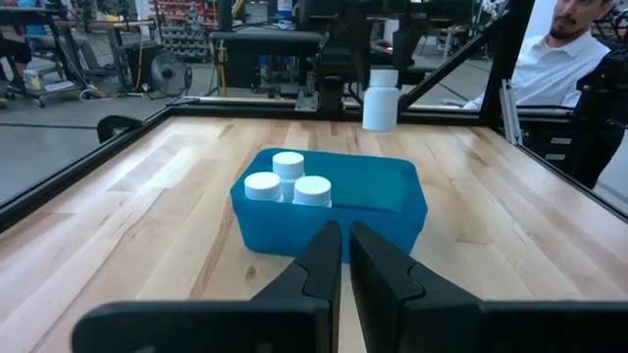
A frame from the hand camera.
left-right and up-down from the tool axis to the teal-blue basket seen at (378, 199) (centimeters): right by 7, down by 11
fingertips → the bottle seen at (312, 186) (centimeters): 21
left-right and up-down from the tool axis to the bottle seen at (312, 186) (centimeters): left by 2, down by 6
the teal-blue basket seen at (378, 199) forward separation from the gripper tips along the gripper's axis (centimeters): 29
